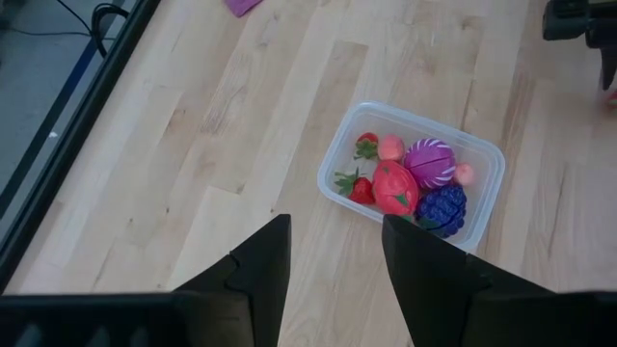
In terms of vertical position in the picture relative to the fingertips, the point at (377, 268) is further down.
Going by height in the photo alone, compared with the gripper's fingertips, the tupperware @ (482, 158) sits higher.
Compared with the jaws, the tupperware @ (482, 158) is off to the right.
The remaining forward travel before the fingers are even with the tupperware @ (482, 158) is 0.22 meters.
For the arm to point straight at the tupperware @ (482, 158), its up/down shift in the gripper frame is 0.04 meters down.
